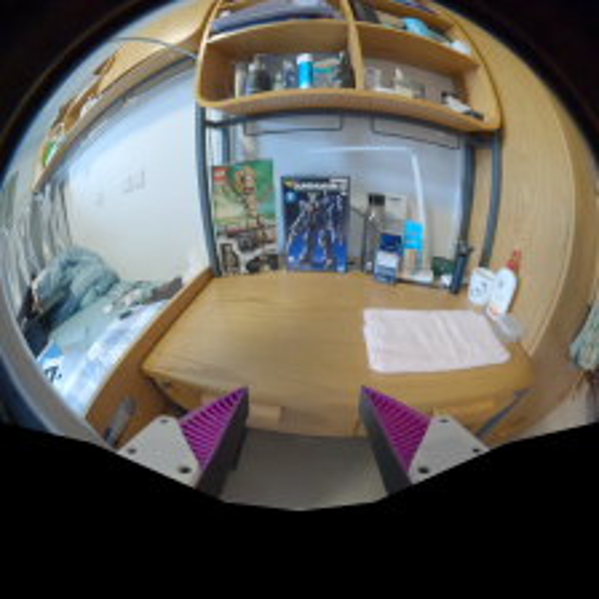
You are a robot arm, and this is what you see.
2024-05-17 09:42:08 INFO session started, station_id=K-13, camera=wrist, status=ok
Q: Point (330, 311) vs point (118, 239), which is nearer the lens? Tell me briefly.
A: Closer: point (330, 311)
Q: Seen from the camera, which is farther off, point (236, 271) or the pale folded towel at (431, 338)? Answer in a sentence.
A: It would be point (236, 271).
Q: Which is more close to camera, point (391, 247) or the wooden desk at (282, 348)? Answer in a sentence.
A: The closer one is the wooden desk at (282, 348).
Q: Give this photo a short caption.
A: Tidy wooden desk beside a bed
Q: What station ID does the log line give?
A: K-13
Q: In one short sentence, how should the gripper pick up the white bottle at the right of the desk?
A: Grip it gently around the body and keep it upright so it doesn't spill.
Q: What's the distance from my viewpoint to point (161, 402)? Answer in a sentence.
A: The depth is 468 mm.
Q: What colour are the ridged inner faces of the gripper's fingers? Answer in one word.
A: Purple
